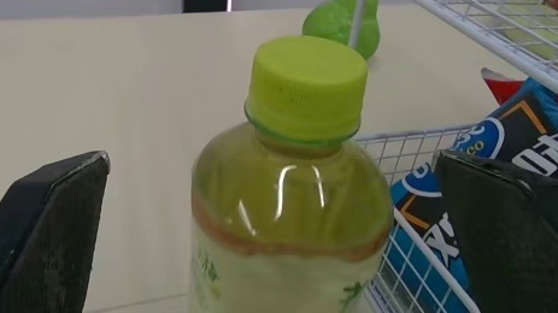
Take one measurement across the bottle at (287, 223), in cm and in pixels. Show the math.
True size ≈ 5.8 cm
Edge pixels: (193, 220), (391, 228)
Size in the image = √((391 − 193)² + (228 − 220)²) = 198 px
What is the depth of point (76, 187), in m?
0.081
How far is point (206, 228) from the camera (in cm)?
13.7
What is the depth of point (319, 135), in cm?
12.0
